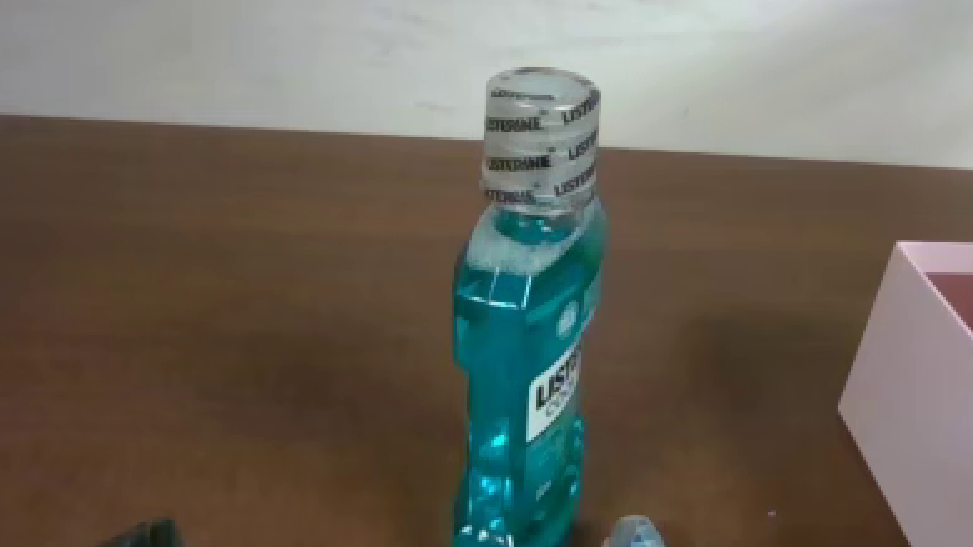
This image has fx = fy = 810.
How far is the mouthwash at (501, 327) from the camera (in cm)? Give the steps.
True span ≈ 4.0 cm
Endpoints: (453, 323), (583, 336)
Span in the image = sqrt((583 - 453)^2 + (336 - 323)^2) = 131 px
Distance = focal length * true span / span in the image = 810 * 4.0 / 131 = 24.7 cm
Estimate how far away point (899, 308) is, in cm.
33.3
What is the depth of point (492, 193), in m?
0.23
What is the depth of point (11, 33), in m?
0.56
